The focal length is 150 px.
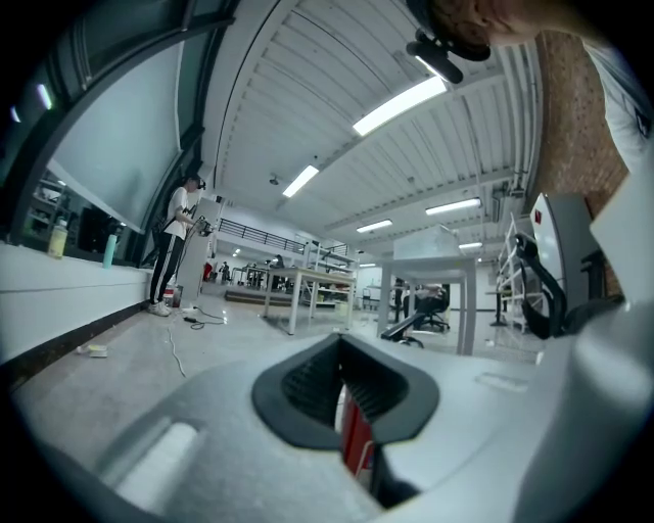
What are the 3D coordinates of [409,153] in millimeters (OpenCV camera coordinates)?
(1221, -1715, 2062)

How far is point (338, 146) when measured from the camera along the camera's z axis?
2.143 meters

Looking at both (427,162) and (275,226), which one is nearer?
(427,162)

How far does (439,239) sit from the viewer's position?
84.2 centimetres

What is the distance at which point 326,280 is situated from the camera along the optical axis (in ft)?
6.408

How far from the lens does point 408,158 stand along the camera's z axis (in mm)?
2163

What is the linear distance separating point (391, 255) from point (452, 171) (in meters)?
3.209

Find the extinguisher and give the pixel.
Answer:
(354, 434)

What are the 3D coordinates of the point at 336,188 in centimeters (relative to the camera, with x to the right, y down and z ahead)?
(7.0, -155.7, 319.0)

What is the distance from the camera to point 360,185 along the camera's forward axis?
3.021m

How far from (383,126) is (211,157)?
2.866 meters

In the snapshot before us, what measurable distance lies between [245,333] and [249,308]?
1.283 metres

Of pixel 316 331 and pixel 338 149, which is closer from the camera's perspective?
pixel 316 331

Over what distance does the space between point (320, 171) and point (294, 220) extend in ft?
8.017

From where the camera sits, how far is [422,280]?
136.5cm

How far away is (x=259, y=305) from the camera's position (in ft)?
9.402

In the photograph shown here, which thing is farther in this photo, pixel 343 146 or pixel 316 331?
pixel 343 146

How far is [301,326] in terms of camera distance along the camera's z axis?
6.331 ft
